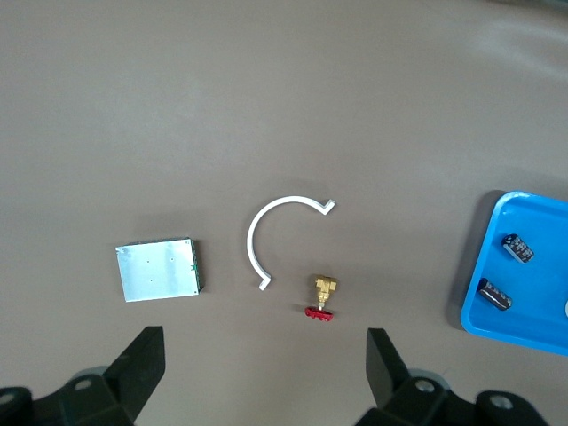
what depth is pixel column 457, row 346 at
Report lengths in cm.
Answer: 64.3 cm
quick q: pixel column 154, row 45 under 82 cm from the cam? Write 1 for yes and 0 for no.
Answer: 1
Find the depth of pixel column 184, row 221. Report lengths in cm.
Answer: 61.3 cm
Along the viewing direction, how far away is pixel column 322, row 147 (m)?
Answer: 0.596 m
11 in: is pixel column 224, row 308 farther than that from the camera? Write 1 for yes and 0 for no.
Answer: 1
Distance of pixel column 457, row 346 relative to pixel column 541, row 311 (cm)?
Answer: 16.6 cm
